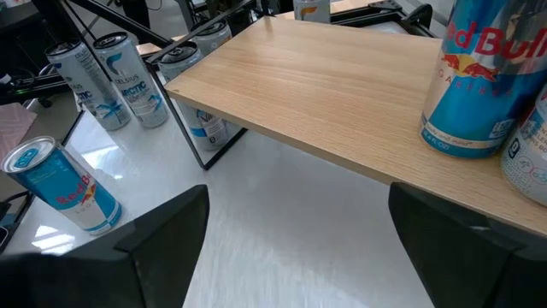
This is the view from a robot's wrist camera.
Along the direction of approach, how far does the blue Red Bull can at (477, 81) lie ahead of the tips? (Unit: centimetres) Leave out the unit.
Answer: 6.0
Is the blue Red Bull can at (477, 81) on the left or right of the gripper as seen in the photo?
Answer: right
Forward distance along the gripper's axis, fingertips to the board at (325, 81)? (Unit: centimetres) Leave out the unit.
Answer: 18.5
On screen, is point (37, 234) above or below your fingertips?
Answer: below
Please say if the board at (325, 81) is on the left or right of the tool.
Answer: right
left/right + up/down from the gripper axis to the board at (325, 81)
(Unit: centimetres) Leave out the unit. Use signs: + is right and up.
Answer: 3.9, 2.4
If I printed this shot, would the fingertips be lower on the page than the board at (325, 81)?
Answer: yes
